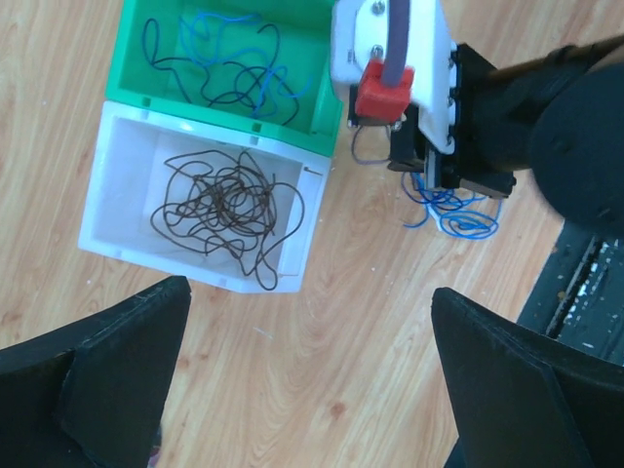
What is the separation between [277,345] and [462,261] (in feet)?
0.631

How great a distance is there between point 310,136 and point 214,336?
0.217 m

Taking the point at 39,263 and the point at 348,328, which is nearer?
the point at 348,328

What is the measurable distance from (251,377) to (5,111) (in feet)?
1.190

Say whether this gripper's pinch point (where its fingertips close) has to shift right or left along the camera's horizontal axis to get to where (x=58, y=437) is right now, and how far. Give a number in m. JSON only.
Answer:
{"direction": "left", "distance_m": 0.044}

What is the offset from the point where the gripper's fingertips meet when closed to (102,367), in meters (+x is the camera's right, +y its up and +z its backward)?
(-0.044, -0.008, 0.060)

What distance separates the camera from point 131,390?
103 millimetres

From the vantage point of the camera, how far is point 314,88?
0.384 meters

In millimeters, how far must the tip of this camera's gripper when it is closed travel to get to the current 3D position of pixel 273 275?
208

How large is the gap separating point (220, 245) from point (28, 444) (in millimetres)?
331

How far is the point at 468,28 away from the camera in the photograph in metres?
0.370

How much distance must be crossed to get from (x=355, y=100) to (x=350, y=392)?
12.07 inches

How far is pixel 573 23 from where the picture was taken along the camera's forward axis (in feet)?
1.185

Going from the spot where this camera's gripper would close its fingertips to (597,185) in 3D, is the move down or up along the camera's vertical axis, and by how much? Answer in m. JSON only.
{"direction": "up", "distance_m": 0.036}

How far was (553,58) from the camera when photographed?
0.660 feet

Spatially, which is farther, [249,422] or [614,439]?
[249,422]

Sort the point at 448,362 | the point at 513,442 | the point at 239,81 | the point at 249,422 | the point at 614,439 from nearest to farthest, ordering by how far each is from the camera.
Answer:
1. the point at 614,439
2. the point at 513,442
3. the point at 448,362
4. the point at 239,81
5. the point at 249,422

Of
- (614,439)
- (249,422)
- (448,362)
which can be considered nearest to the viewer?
(614,439)

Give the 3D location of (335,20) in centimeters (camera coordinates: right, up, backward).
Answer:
(1.0, 9.2, -18.2)

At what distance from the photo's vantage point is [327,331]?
15.89 inches

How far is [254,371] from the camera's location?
16.29 inches

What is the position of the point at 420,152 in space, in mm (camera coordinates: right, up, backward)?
(58, 43, -225)

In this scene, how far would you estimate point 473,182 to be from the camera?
0.233m

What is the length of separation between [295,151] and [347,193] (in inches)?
3.16

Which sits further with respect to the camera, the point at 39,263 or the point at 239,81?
the point at 39,263

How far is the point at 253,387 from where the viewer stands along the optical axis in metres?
0.415

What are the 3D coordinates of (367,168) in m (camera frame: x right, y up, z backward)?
(0.050, 0.060, -0.388)
